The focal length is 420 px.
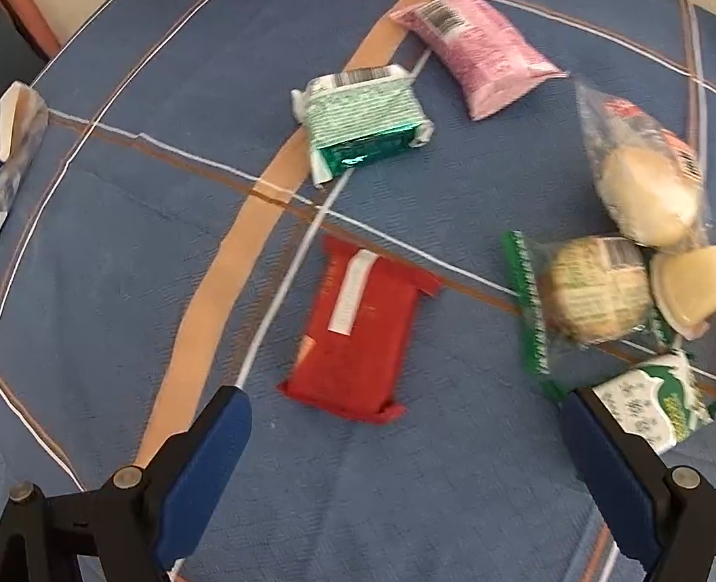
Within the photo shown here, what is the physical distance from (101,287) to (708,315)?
0.33 meters

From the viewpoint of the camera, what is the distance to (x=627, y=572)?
0.14 m

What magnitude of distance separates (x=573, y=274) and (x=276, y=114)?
0.630 feet

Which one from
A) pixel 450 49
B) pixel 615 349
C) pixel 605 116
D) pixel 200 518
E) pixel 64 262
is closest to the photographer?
pixel 200 518

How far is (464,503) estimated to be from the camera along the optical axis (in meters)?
0.16

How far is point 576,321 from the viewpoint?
158 mm

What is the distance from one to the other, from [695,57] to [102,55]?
0.54m

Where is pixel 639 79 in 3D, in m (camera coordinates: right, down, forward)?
(0.190, -0.146, 0.211)

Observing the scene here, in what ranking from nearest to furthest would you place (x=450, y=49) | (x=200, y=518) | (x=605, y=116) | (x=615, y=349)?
(x=200, y=518)
(x=605, y=116)
(x=615, y=349)
(x=450, y=49)

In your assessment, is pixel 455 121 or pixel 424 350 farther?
pixel 455 121

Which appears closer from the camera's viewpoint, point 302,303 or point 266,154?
point 302,303

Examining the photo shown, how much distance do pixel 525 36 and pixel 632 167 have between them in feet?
0.51

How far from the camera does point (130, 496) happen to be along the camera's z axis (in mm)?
66

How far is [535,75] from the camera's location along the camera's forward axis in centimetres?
19.8

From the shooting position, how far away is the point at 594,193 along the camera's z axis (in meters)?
0.20

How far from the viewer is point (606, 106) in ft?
0.48

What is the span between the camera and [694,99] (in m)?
0.20

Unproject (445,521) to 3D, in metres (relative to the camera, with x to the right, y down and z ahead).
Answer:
(0.036, 0.102, 0.160)

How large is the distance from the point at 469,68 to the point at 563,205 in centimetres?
9.2

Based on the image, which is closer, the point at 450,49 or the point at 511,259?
the point at 511,259

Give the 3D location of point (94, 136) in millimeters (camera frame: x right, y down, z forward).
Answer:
(-213, -118, 267)

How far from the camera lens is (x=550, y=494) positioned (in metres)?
0.16

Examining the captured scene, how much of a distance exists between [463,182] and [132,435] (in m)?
0.22
